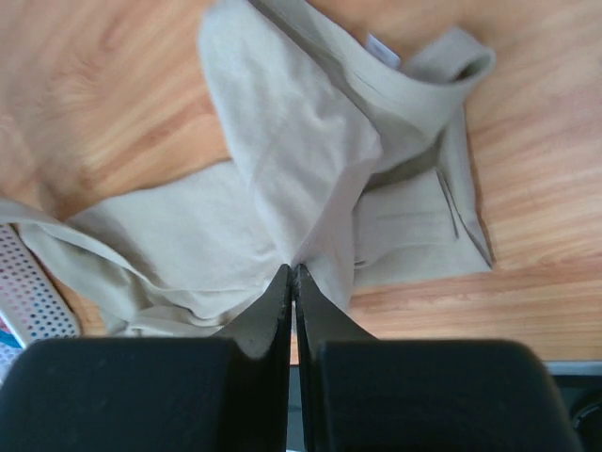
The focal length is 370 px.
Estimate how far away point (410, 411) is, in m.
0.031
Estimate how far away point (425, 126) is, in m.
0.213
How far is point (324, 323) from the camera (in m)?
0.087
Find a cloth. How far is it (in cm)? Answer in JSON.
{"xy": [345, 181], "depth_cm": 20.8}
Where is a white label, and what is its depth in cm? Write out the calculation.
Pixel: (388, 56)
Edges: (367, 40), (399, 66)
Span in pixels = √((399 - 367)² + (66 - 40)²) = 41 px
Real span ≈ 2.6 cm
Distance = focal length × real span / span in pixels = 370 × 2.6 / 41 = 23.5 cm
